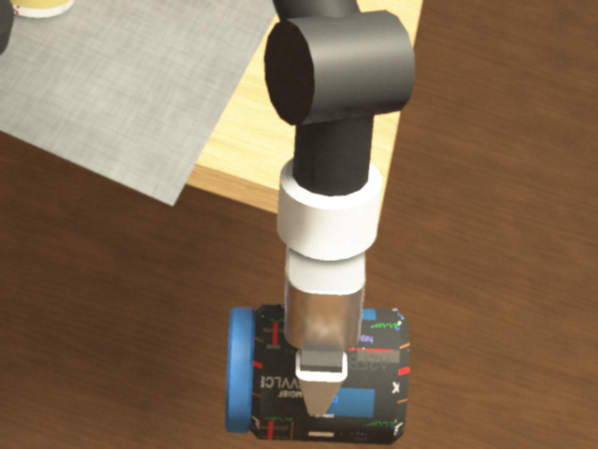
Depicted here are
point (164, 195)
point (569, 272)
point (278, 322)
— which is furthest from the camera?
point (569, 272)

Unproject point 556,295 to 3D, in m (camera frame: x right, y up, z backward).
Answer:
(0.330, -0.091, -2.606)

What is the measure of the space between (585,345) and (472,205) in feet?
0.82

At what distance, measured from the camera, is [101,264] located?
2424 millimetres

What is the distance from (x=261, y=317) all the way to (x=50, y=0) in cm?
58.7

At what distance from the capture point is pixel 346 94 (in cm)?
105.3

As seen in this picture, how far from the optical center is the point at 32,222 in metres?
2.44

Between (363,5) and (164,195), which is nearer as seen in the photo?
(164,195)

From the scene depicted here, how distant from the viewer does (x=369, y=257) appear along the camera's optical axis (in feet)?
8.39

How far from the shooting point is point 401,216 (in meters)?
2.62

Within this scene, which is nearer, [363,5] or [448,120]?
[363,5]

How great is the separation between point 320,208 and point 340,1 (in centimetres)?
11.3

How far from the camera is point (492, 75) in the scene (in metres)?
2.87

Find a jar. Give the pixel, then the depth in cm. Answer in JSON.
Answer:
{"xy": [279, 394], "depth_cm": 117.0}

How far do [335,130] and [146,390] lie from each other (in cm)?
127.6

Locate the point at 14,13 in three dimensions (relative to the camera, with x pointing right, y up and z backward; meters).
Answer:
(-0.232, 0.172, -1.656)

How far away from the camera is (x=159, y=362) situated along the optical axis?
7.701 feet

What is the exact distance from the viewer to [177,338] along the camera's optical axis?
2380mm
